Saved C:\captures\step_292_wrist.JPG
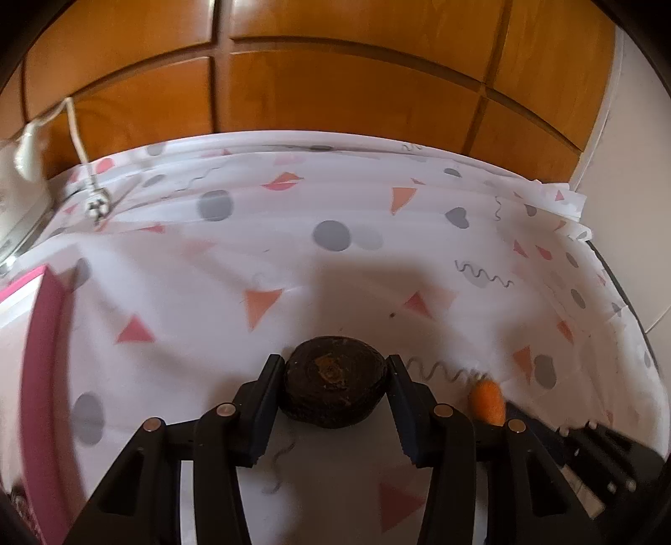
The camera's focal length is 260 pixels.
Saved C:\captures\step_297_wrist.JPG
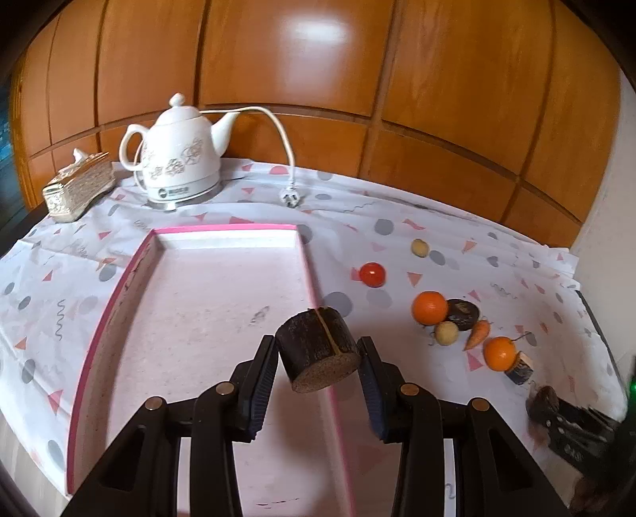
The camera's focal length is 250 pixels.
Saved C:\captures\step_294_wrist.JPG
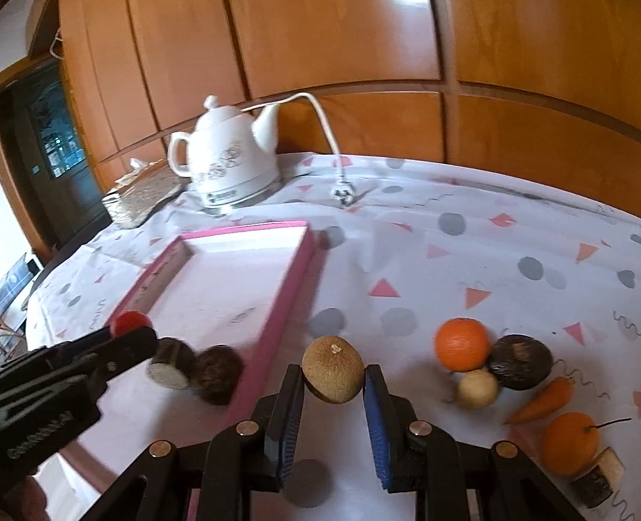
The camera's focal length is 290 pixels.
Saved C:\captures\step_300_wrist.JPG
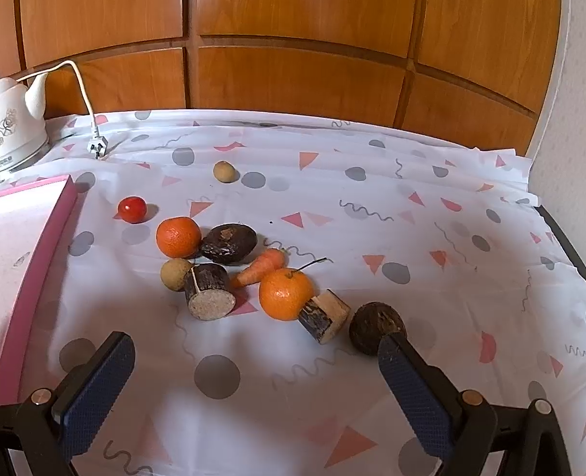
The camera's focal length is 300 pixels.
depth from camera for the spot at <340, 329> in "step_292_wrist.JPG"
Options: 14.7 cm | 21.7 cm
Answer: 14.7 cm
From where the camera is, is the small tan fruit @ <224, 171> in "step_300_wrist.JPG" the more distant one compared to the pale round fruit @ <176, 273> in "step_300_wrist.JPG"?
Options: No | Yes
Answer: Yes
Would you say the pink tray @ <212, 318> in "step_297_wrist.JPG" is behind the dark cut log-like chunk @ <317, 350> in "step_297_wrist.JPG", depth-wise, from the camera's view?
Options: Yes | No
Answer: Yes
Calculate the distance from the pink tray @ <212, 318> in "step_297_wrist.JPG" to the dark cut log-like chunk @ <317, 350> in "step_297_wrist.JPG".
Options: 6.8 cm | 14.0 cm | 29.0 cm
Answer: 14.0 cm
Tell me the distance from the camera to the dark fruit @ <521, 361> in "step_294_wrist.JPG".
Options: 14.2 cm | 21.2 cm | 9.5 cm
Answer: 14.2 cm
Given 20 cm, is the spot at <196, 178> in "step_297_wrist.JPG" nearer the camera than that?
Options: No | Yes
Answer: No
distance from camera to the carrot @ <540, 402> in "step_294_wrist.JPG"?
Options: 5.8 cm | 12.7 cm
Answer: 12.7 cm
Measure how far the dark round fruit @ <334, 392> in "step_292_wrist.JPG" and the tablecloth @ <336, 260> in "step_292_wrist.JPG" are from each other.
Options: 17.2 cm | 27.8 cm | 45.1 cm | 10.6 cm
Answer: 10.6 cm
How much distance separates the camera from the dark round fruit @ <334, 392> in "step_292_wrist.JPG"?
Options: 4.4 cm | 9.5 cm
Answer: 9.5 cm
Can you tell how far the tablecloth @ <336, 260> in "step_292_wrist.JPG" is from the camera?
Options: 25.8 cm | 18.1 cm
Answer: 18.1 cm
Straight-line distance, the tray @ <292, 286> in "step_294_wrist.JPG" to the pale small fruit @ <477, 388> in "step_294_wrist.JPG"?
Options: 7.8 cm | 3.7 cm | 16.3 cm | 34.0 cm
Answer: 16.3 cm
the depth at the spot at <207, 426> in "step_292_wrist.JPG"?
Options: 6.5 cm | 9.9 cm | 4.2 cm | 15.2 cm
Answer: 6.5 cm
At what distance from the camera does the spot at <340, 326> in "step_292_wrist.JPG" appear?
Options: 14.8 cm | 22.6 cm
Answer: 14.8 cm
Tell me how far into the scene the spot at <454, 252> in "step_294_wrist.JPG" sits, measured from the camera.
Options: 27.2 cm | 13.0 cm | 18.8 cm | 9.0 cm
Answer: 27.2 cm
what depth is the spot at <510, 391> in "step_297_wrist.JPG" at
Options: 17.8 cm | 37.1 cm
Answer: 17.8 cm
